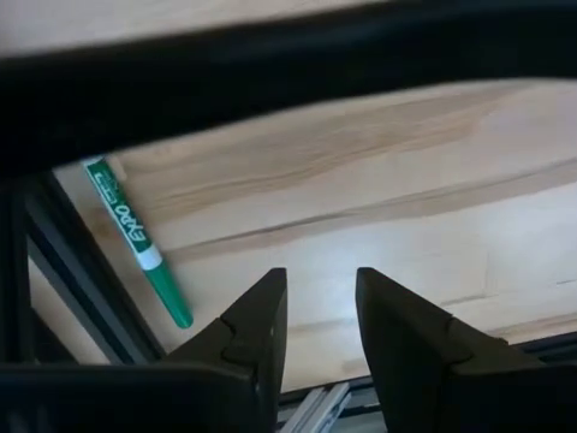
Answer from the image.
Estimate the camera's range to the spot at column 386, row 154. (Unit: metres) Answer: Roughly 0.19 metres.
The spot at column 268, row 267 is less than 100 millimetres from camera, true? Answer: No.
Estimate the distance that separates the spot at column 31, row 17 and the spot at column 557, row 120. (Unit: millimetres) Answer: Roughly 227 millimetres.
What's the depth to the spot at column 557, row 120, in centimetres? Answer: Roughly 18 centimetres.
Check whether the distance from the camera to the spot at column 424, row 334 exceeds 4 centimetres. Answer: Yes.
